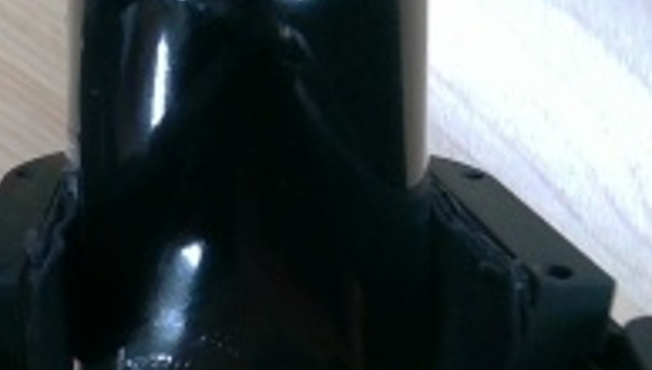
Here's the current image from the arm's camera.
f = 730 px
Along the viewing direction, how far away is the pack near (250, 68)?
About 7.4 centimeters.
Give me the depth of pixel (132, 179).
7.7 centimeters or so.
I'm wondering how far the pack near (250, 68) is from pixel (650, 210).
Looks like 12.9 centimeters.
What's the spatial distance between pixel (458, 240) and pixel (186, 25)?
~3.8 centimeters
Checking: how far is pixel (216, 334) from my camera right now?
It's 7.8 centimeters away.
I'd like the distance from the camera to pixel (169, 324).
7.8 centimeters.
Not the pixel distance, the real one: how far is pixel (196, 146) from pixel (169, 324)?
approx 2.0 centimeters
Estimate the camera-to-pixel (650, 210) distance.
17.6 centimeters from the camera.
